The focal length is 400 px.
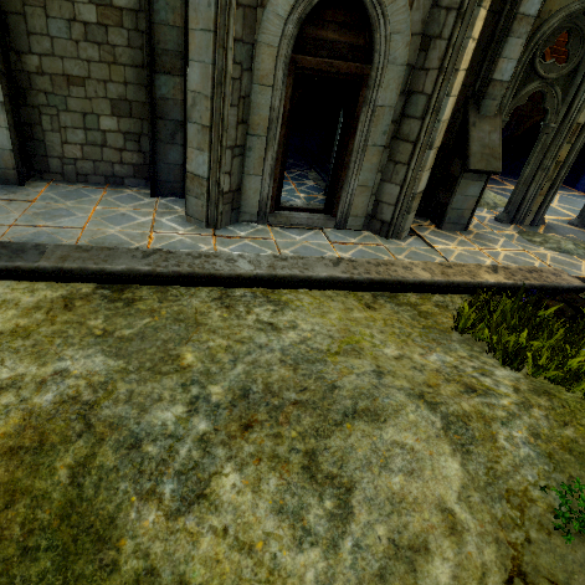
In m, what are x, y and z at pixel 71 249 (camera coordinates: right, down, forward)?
(-3.26, -0.63, 5.68)

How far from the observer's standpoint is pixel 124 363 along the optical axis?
4240mm

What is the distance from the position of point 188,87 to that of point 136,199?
105 inches

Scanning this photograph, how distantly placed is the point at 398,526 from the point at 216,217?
5770mm

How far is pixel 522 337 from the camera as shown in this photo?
4919 mm

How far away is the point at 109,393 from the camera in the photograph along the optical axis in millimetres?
3877

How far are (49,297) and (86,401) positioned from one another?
2.02 m

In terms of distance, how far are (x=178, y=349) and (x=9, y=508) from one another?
215 cm

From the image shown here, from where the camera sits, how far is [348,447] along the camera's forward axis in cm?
355

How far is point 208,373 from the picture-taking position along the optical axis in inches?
167

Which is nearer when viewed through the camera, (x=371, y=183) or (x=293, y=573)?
(x=293, y=573)

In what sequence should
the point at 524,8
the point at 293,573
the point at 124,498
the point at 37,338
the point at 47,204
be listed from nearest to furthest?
the point at 293,573
the point at 124,498
the point at 37,338
the point at 47,204
the point at 524,8

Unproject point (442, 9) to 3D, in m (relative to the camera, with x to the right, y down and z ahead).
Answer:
(2.28, -4.33, 6.73)

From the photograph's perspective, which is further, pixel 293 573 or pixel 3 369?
pixel 3 369

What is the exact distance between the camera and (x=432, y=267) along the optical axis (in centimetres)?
717

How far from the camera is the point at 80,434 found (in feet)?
11.5

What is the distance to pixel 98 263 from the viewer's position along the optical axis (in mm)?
5445

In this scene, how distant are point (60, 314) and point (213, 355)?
207 centimetres

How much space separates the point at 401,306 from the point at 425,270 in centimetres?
112

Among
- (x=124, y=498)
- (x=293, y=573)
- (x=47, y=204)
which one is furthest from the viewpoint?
(x=47, y=204)

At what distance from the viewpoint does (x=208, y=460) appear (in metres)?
3.44

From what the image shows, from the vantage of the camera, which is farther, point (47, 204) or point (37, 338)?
point (47, 204)

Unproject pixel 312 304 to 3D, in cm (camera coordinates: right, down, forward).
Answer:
(27, 20, 586)
